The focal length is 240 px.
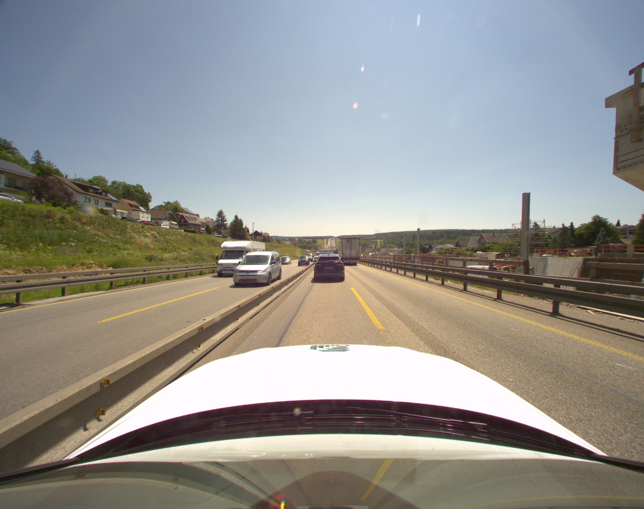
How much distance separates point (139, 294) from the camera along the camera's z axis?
9.65m

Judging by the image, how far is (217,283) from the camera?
13.4 metres

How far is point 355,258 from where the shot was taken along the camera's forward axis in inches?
1362

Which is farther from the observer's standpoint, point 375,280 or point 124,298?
point 375,280

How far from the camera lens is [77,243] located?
25.6 meters

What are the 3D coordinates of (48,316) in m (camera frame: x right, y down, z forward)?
(-7.14, 1.60, 6.19)

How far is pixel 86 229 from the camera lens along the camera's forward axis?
30.3 meters

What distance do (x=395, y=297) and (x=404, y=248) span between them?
2513 cm

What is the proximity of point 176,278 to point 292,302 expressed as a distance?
12.0 m

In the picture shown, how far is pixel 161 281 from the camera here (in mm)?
14436

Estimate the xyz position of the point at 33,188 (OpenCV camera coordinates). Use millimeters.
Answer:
(-58061, -12592, 47795)

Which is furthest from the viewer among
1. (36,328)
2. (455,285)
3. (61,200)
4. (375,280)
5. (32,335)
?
(61,200)

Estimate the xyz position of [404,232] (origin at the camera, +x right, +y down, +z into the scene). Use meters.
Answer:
(10.48, -2.68, 32.31)

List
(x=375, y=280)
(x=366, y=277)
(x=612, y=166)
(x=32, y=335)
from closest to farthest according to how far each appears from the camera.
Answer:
(x=32, y=335)
(x=612, y=166)
(x=375, y=280)
(x=366, y=277)

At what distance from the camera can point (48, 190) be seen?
5012 centimetres

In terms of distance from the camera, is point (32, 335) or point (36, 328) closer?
point (32, 335)

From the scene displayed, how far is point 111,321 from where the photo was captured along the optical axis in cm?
572

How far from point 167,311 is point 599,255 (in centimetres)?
4367

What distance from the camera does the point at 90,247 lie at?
88.3 ft

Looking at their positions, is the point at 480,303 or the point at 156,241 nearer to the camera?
the point at 480,303

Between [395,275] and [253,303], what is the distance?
44.5 ft

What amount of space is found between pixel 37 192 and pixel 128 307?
6658 cm

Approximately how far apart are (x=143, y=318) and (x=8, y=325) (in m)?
2.78
